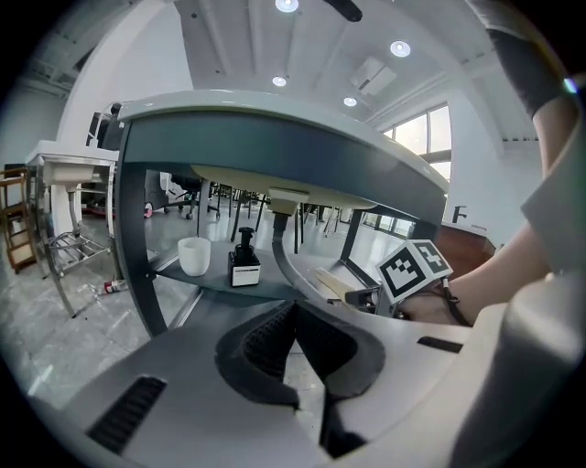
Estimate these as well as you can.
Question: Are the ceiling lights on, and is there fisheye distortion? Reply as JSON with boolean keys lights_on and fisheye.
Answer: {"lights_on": true, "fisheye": true}

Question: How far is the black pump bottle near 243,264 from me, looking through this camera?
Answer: Approx. 29.2 cm

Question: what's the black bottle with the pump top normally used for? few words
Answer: dispensing liquid, such as soap

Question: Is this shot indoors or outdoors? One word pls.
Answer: Indoors

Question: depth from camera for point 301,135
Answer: Approx. 16.1 cm

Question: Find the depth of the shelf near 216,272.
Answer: Approx. 33.5 cm

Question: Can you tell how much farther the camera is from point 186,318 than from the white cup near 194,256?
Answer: Approx. 11.0 cm

